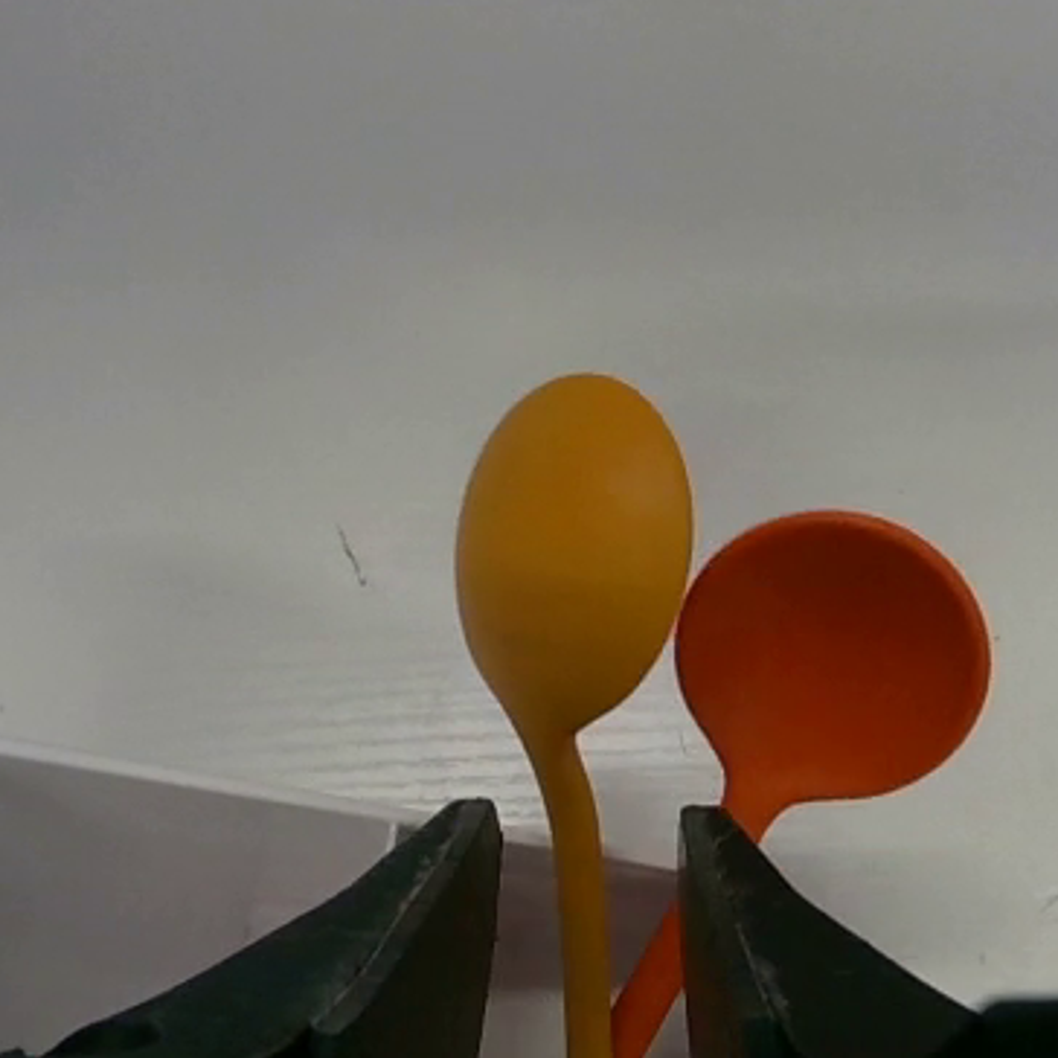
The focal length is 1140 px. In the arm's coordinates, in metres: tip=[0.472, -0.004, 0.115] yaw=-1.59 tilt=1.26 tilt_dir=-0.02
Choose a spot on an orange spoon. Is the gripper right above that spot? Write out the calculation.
Orange spoon: at (832, 658)
Spot straight below the gripper: (585, 826)
Offset right in the image ~ 0.033 m
Offset up in the image ~ 0.020 m
Image right, in the arm's axes = (cos(yaw), sin(yaw)) = (cos(-1.59), sin(-1.59)) = (-0.019, -1.000)
Image up, in the arm's axes = (-sin(yaw), cos(yaw)) = (1.000, -0.019)
Move = offset right * image right + offset up * image up = 0.033 * (-0.019, -1.000) + 0.020 * (1.000, -0.019) = (0.019, -0.033) m
Target = tip + move = (0.472, -0.004) + (0.019, -0.033) = (0.491, -0.037) m
Length of the move = sqrt(0.019**2 + (-0.033)**2) = 0.038 m
Lined up (within 0.02 m)? 0.038 >= 0.02, so no
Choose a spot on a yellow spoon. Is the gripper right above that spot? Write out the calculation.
Yellow spoon: at (574, 550)
Spot straight below the gripper: (585, 826)
Offset right in the image ~ 0.000 m
Offset up in the image ~ 0.023 m
Image right, in the arm's axes = (cos(yaw), sin(yaw)) = (cos(-1.59), sin(-1.59)) = (-0.019, -1.000)
Image up, in the arm's axes = (-sin(yaw), cos(yaw)) = (1.000, -0.019)
Move = offset right * image right + offset up * image up = 0.000 * (-0.019, -1.000) + 0.023 * (1.000, -0.019) = (0.023, 0.000) m
Target = tip + move = (0.472, -0.004) + (0.023, 0.000) = (0.495, -0.004) m
Length of the move = sqrt(0.023**2 + 0.000**2) = 0.023 m
Lined up (within 0.02 m)? 0.023 >= 0.02, so no
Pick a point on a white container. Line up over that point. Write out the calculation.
White container: at (120, 885)
Spot straight below the gripper: (585, 826)
Offset right in the image ~ -0.068 m
Offset up in the image ~ -0.004 m
Image right, in the arm's axes = (cos(yaw), sin(yaw)) = (cos(-1.59), sin(-1.59)) = (-0.019, -1.000)
Image up, in the arm's axes = (-sin(yaw), cos(yaw)) = (1.000, -0.019)
Move = offset right * image right + offset up * image up = -0.068 * (-0.019, -1.000) + (-0.004) * (1.000, -0.019) = (-0.003, 0.068) m
Target = tip + move = (0.472, -0.004) + (-0.003, 0.068) = (0.469, 0.064) m
Length of the move = sqrt((-0.003)**2 + 0.068**2) = 0.068 m
Lined up before moving (within 0.02 m)? 0.068 >= 0.02, so no
